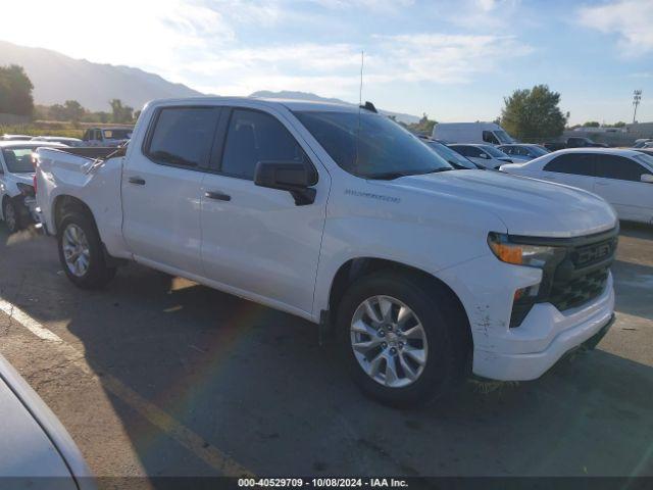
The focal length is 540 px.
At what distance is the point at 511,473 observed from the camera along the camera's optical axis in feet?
9.50

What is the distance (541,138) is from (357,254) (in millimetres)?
56615

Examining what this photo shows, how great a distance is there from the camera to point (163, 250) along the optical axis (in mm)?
4746

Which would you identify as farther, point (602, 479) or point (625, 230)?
point (625, 230)

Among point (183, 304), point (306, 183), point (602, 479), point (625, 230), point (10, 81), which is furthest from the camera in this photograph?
point (10, 81)

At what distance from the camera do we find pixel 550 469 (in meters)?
2.94

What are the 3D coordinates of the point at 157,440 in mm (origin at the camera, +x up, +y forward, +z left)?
(-1129, 3129, 976)

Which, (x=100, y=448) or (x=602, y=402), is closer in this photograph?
(x=100, y=448)

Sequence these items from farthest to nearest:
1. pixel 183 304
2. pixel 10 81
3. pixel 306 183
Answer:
pixel 10 81 > pixel 183 304 > pixel 306 183

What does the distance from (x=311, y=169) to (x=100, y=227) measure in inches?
106

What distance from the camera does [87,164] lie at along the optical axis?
5512mm

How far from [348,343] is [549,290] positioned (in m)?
1.32

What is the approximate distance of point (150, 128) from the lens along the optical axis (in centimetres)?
500

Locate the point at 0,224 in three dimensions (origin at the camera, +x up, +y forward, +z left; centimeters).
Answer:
(40, 1027, 618)

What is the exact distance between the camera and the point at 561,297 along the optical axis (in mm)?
3168

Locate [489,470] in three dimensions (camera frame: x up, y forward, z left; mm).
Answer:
(-1211, 2916, -876)

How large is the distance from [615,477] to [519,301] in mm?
1048

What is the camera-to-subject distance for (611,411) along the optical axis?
139 inches

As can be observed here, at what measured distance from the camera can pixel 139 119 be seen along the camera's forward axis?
16.8 feet

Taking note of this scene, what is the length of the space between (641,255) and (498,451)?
6.63 metres

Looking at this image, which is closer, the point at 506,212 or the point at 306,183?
the point at 506,212

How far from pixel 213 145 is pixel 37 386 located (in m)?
2.18

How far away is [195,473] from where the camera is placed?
285cm
